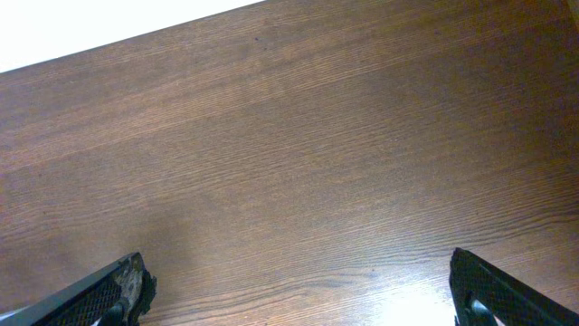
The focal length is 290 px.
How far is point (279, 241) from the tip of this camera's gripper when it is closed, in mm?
314

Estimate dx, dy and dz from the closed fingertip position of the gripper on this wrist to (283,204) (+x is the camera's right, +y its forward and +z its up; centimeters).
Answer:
(-0.4, 31.0, -2.3)

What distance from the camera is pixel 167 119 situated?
1.383 feet

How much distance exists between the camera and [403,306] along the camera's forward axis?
1.272 ft

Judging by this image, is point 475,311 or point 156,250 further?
point 156,250

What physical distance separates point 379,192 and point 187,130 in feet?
0.927

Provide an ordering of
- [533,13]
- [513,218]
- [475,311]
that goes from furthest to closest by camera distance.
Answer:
[533,13], [513,218], [475,311]

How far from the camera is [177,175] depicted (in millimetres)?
413

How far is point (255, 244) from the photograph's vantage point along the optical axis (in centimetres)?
40.1

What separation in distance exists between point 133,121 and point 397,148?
37.8 centimetres

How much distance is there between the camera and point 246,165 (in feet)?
1.351

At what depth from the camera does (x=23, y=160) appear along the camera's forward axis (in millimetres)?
423

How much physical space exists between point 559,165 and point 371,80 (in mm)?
281

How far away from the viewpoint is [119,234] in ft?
1.338

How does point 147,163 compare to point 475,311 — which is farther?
point 147,163

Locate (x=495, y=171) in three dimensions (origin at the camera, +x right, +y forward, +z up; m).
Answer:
(0.287, 0.400, -0.013)

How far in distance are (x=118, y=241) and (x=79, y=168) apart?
0.120 meters

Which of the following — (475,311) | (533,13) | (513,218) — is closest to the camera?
(475,311)

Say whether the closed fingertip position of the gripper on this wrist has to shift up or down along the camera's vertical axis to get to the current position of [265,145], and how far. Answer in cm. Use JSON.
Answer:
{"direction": "up", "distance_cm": 5.8}

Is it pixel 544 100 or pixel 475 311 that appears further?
pixel 544 100

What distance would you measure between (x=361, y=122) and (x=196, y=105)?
0.236 m

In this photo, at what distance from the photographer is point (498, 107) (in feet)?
1.341

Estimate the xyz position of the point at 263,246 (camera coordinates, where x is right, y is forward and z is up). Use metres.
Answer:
(-0.032, 0.400, -0.115)

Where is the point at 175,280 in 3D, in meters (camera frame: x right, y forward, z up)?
(-0.152, 0.400, -0.162)

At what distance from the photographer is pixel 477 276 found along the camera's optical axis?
80 millimetres

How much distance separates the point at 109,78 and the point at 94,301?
45.3 centimetres

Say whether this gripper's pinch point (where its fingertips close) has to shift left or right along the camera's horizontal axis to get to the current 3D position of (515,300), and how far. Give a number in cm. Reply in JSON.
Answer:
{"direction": "right", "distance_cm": 5.3}
